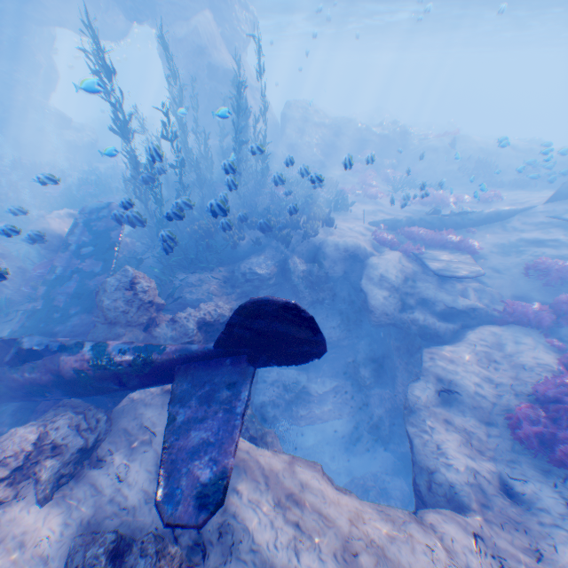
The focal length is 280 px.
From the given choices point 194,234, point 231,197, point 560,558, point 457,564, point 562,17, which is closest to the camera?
point 457,564

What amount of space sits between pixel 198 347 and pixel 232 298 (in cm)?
601

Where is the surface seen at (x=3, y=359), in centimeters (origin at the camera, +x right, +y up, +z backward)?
(-642, -173, -649)

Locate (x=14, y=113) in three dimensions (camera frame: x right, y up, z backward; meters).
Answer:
(-21.40, 13.57, -22.56)

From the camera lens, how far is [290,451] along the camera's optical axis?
1759 centimetres

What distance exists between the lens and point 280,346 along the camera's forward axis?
5.23 metres

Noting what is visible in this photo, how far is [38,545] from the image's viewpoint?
14.0 feet

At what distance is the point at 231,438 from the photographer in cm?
416

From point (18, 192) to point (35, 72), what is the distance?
45.3 ft

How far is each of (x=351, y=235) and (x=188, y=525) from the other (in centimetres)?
1258

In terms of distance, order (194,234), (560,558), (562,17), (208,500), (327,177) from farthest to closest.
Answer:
1. (562,17)
2. (327,177)
3. (194,234)
4. (560,558)
5. (208,500)

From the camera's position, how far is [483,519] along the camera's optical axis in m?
5.77

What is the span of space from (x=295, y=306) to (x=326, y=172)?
69.2ft

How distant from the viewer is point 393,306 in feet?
38.2

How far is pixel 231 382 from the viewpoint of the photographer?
194 inches

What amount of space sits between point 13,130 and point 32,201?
12348mm

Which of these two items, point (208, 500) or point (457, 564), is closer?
point (208, 500)

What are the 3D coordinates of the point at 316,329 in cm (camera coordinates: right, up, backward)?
(56, -79, -490)

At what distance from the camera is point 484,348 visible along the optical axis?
9500mm

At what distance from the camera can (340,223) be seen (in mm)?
16328

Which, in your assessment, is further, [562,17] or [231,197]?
[562,17]

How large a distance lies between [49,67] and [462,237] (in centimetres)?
3509

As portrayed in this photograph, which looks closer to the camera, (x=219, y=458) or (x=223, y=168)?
(x=219, y=458)
